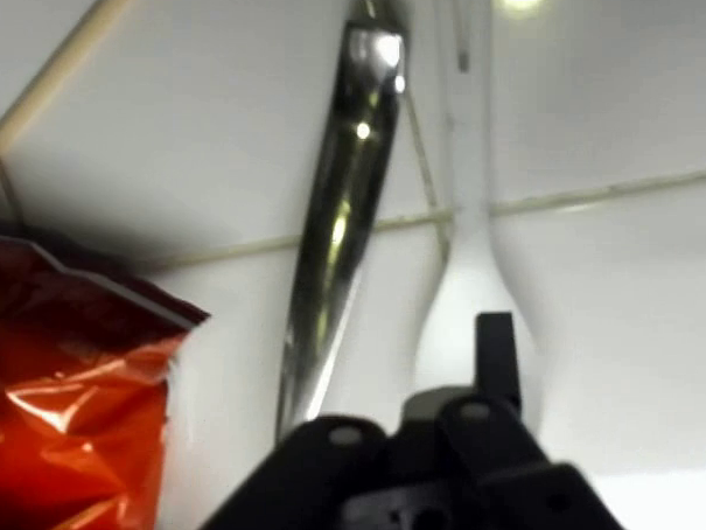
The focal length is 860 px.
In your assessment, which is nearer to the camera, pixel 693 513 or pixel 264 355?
pixel 693 513

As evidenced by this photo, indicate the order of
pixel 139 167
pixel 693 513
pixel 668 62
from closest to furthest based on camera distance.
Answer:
pixel 668 62 → pixel 693 513 → pixel 139 167

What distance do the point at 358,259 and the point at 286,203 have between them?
23mm

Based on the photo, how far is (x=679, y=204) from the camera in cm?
18.1

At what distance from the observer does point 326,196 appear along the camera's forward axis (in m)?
0.21

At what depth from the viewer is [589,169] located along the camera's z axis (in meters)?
0.18

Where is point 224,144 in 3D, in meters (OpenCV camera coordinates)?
(-0.030, -0.029, 0.214)

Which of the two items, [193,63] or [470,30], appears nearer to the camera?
[470,30]

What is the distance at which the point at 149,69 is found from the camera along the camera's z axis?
0.702ft

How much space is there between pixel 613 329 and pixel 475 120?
59 mm

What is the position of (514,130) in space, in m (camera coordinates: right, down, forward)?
(0.036, -0.030, 0.188)

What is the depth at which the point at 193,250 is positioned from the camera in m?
0.23

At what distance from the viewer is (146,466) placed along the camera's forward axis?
23.8cm

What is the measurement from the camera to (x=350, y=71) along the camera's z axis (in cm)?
19.5

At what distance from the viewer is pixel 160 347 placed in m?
0.21

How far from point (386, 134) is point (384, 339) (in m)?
0.05

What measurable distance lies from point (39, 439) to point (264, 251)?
7.0 cm
